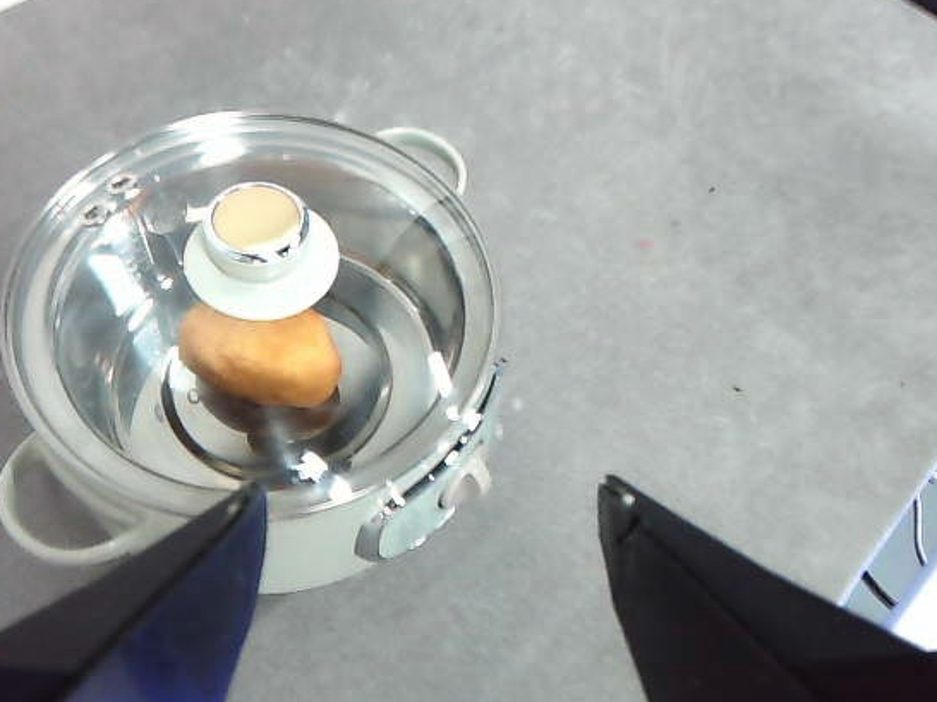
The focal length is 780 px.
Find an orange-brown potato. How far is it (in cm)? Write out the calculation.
Location: (280, 363)
Edge pixels: (180, 352), (339, 359)
Span in pixels = √((339 - 180)² + (359 - 352)²) = 159 px
Actual span ≈ 8.7 cm
Depth = focal length · actual span / span in pixels = 780 · 8.7 / 159 = 42.7 cm
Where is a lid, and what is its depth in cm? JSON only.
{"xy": [254, 217], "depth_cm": 34.5}
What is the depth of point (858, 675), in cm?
6.7
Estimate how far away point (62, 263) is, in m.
0.40
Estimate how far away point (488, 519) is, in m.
0.49
